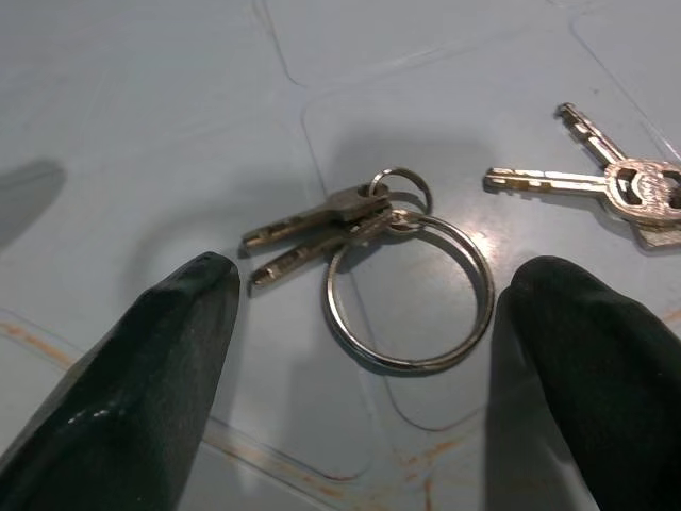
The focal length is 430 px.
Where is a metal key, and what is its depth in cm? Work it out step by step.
Position in the image: (348, 204)
Edge pixels: (242, 240), (389, 192)
Span in pixels = sqrt((389 - 242)^2 + (240 - 192)^2) = 155 px
Physical span: about 3.9 cm
Depth = focal length * physical span / span in pixels = 430 * 3.9 / 155 = 10.8 cm
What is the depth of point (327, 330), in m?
0.10
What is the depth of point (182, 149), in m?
0.13
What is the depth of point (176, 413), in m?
0.07
